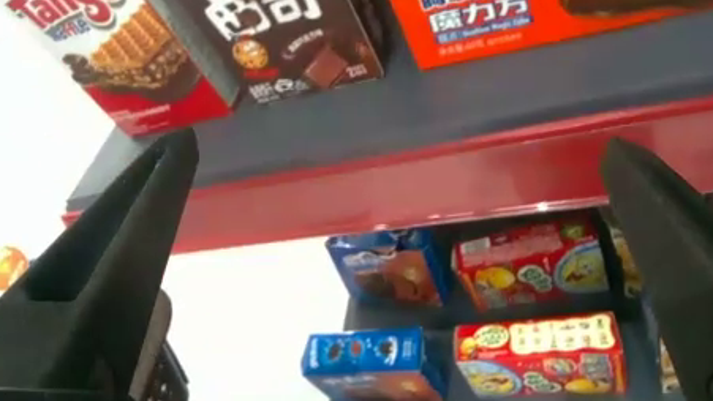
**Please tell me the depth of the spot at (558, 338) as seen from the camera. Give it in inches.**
18.9 inches

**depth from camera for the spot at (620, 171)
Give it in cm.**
11.5 centimeters

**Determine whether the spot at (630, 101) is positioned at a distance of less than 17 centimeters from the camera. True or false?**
false

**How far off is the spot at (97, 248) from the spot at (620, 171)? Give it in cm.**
10.8 centimeters

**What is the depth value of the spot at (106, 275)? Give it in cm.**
8.5 centimeters

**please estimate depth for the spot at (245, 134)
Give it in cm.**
30.3 centimeters

